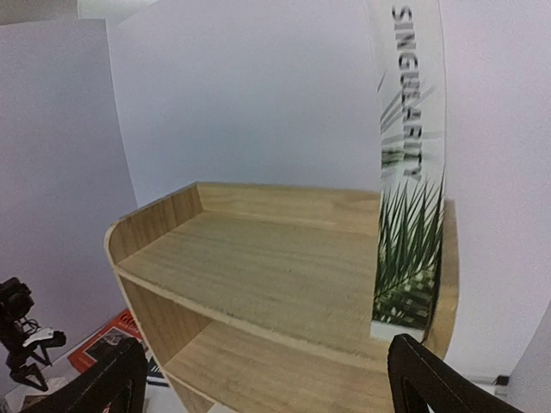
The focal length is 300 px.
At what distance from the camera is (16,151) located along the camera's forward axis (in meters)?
0.567

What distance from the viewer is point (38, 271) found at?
2.110 feet

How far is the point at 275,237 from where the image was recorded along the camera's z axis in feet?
1.259

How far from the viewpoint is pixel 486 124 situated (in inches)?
14.67

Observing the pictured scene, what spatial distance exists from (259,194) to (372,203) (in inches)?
6.44

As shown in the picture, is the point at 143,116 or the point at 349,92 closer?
the point at 349,92

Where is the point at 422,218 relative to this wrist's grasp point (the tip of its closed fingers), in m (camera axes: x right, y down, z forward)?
(0.089, -0.045, 0.062)

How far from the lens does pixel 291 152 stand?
1.902ft

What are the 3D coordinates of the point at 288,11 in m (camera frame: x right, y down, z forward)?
(0.036, -0.365, 0.470)

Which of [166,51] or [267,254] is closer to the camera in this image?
[267,254]

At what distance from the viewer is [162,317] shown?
0.435 m

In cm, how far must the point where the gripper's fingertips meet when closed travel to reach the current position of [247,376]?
38.6

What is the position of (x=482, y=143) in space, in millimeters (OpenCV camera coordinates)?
(345, -103, 387)

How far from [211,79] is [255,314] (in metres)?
0.534

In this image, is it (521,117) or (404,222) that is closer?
(404,222)

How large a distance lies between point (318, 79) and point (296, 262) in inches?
13.51

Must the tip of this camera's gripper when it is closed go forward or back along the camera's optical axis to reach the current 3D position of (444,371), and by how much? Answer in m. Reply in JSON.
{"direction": "back", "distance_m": 0.030}

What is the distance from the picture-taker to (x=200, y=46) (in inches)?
23.33

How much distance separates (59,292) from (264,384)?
0.686 meters

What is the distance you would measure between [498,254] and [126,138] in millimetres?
1008

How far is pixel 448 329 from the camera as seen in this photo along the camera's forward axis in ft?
0.509

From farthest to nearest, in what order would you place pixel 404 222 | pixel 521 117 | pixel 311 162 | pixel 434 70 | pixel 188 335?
1. pixel 311 162
2. pixel 188 335
3. pixel 521 117
4. pixel 404 222
5. pixel 434 70

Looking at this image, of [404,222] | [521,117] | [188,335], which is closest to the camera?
[404,222]

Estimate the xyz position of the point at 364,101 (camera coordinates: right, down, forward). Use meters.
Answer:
(0.163, -0.182, 0.468)

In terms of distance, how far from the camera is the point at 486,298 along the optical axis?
0.461 metres

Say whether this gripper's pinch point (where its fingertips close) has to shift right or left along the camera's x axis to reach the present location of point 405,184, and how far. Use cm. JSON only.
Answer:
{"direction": "right", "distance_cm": 7.7}

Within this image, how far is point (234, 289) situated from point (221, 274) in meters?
0.035
